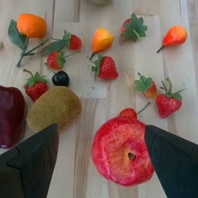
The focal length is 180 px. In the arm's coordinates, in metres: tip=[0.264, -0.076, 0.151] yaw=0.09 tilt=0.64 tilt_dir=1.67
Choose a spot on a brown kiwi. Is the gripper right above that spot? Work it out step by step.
Brown kiwi: at (54, 107)
Going straight down, the gripper lands at: (96, 142)
Error right in the image ≈ -0.049 m
Error up in the image ≈ 0.041 m
Image right, in the arm's axes = (cos(yaw), sin(yaw)) = (cos(0.09), sin(0.09)) = (0.996, 0.090)
Image up, in the arm's axes = (-sin(yaw), cos(yaw)) = (-0.090, 0.996)
Move = error right · image right + error up · image up = -0.049 · (0.996, 0.090) + 0.041 · (-0.090, 0.996) = (-0.052, 0.036) m
Target = tip + move = (0.264, -0.076) + (-0.052, 0.036) = (0.212, -0.040) m
Length of the move = √((-0.052)² + 0.036²) = 0.063 m
Lined up (within 0.02 m)? 0.063 ≥ 0.02, so no
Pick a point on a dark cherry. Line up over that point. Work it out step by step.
Dark cherry: at (61, 78)
Going straight down, the gripper lands at: (96, 142)
Error right in the image ≈ -0.047 m
Error up in the image ≈ 0.091 m
Image right, in the arm's axes = (cos(yaw), sin(yaw)) = (cos(0.09), sin(0.09)) = (0.996, 0.090)
Image up, in the arm's axes = (-sin(yaw), cos(yaw)) = (-0.090, 0.996)
Move = error right · image right + error up · image up = -0.047 · (0.996, 0.090) + 0.091 · (-0.090, 0.996) = (-0.055, 0.086) m
Target = tip + move = (0.264, -0.076) + (-0.055, 0.086) = (0.209, 0.010) m
Length of the move = √((-0.055)² + 0.086²) = 0.102 m
Lined up already (within 0.02 m)? 0.102 ≥ 0.02, so no
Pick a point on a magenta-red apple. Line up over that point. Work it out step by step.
Magenta-red apple: at (121, 149)
Going straight down, the gripper lands at: (96, 142)
Error right in the image ≈ 0.025 m
Error up in the image ≈ -0.008 m
Image right, in the arm's axes = (cos(yaw), sin(yaw)) = (cos(0.09), sin(0.09)) = (0.996, 0.090)
Image up, in the arm's axes = (-sin(yaw), cos(yaw)) = (-0.090, 0.996)
Move = error right · image right + error up · image up = 0.025 · (0.996, 0.090) + (-0.008) · (-0.090, 0.996) = (0.026, -0.006) m
Target = tip + move = (0.264, -0.076) + (0.026, -0.006) = (0.290, -0.082) m
Length of the move = √(0.026² + (-0.006)²) = 0.027 m
Lined up already (within 0.02 m)? 0.027 ≥ 0.02, so no
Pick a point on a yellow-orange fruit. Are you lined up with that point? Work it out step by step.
Yellow-orange fruit: at (102, 38)
Going straight down, the gripper lands at: (96, 142)
Error right in the image ≈ 0.012 m
Error up in the image ≈ 0.146 m
Image right, in the arm's axes = (cos(yaw), sin(yaw)) = (cos(0.09), sin(0.09)) = (0.996, 0.090)
Image up, in the arm's axes = (-sin(yaw), cos(yaw)) = (-0.090, 0.996)
Move = error right · image right + error up · image up = 0.012 · (0.996, 0.090) + 0.146 · (-0.090, 0.996) = (-0.001, 0.146) m
Target = tip + move = (0.264, -0.076) + (-0.001, 0.146) = (0.263, 0.070) m
Length of the move = √((-0.001)² + 0.146²) = 0.146 m
Lined up (within 0.02 m)? 0.146 ≥ 0.02, so no
